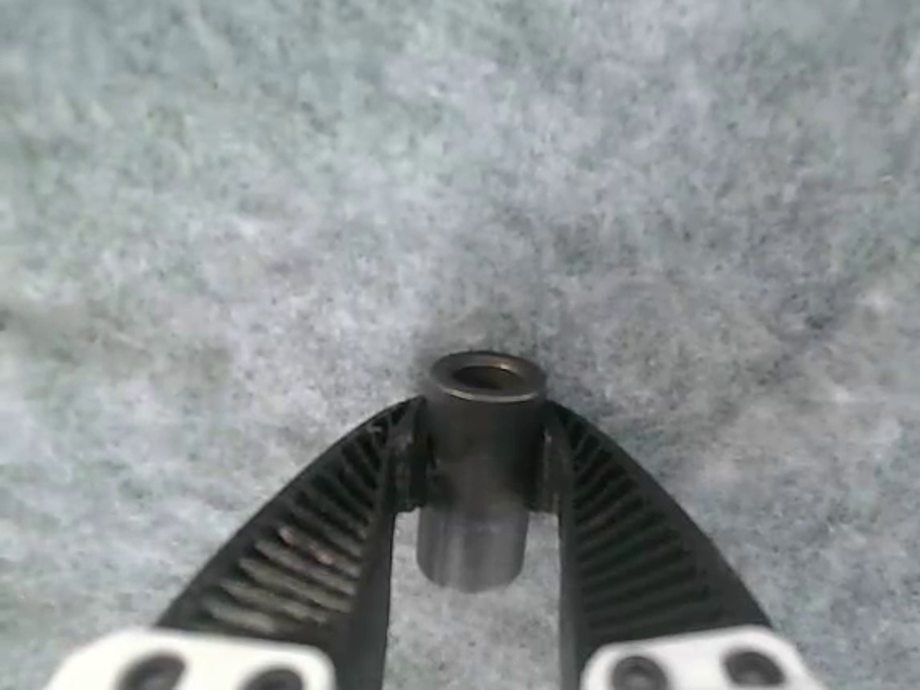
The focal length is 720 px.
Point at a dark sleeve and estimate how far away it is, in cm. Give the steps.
Position in the image: (476, 496)
Edge pixels: (481, 352), (481, 591)
Size in pixels = 591 - 352 = 239 px
Actual size ≈ 3.9 cm
Depth = focal length · actual size / size in pixels = 720 · 3.9 / 239 = 11.7 cm
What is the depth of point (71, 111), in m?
0.10
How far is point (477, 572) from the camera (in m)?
0.12
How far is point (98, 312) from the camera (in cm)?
11.5
